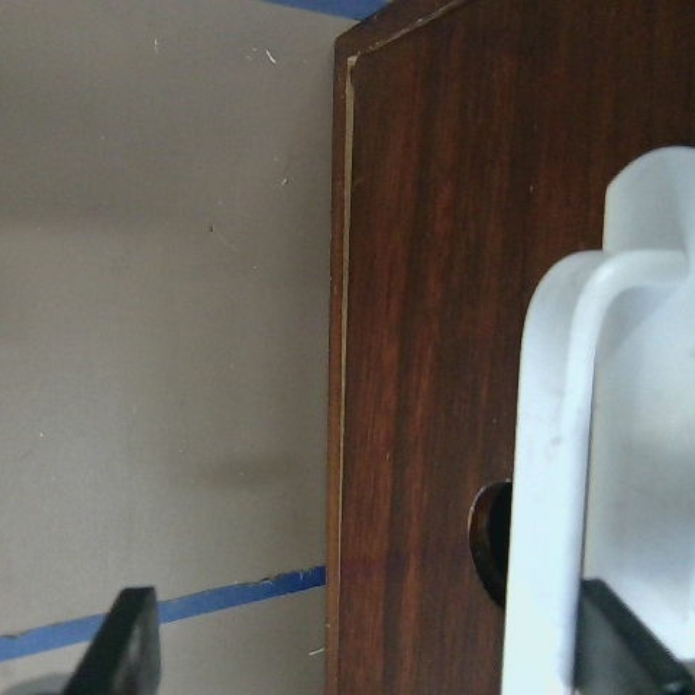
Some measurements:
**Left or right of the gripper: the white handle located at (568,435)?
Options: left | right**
right

